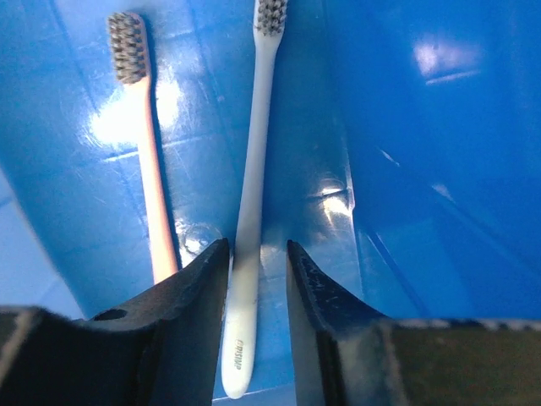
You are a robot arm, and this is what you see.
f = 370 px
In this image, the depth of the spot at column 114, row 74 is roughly 5 inches.
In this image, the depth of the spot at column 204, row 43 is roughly 5 inches.
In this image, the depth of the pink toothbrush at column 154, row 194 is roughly 5 inches.
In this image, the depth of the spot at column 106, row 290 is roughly 6 inches.
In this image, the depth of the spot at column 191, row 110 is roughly 5 inches.
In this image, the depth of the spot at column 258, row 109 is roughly 5 inches.
